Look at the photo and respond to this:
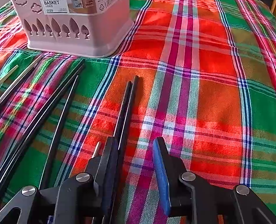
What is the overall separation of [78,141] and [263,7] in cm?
48.5

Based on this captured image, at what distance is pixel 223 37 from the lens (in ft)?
0.710

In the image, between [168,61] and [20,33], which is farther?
[20,33]

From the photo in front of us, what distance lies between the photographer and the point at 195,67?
0.179 metres

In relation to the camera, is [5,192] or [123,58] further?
[123,58]

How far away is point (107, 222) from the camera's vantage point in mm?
104

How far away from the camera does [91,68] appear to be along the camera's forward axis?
18.6cm

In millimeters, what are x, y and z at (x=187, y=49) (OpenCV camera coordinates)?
(58, -72, 196)

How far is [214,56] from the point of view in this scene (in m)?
0.190

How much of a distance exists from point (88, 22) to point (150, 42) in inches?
3.12

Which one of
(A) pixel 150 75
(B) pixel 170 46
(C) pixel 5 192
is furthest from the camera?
(B) pixel 170 46

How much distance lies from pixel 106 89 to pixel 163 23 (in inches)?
5.54

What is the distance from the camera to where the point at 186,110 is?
0.150m

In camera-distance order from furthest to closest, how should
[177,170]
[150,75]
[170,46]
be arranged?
[170,46] > [150,75] > [177,170]

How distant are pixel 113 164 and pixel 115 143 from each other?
2.1 cm

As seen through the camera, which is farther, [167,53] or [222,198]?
[167,53]

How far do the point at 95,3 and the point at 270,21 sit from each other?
0.350 meters

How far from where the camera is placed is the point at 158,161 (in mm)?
98

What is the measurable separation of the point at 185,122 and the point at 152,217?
0.079m

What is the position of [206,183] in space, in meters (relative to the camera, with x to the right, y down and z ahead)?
(0.032, 0.034, 0.075)

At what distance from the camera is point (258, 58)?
19.0 cm

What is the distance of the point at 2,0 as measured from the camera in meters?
0.863

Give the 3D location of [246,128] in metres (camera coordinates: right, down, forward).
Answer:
(0.095, 0.016, 0.136)
